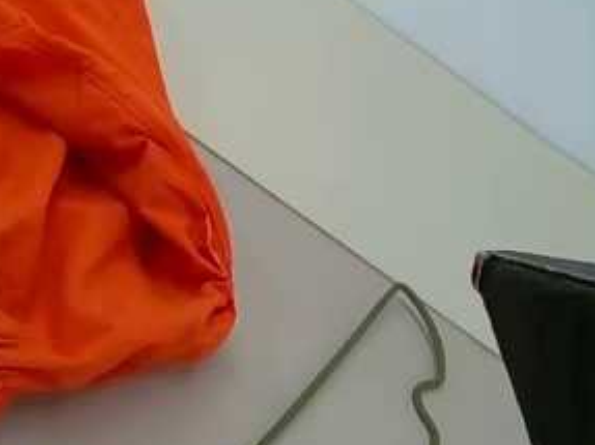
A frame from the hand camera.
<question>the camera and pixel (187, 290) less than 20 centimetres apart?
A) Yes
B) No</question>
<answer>B)</answer>
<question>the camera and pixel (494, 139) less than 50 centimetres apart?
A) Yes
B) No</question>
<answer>B)</answer>
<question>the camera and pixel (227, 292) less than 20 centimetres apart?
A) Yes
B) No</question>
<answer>B)</answer>
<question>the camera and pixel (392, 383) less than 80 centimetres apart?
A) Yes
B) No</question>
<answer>A)</answer>
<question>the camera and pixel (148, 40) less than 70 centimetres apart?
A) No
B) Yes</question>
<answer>B)</answer>
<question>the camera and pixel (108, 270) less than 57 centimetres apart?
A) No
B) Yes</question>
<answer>B)</answer>
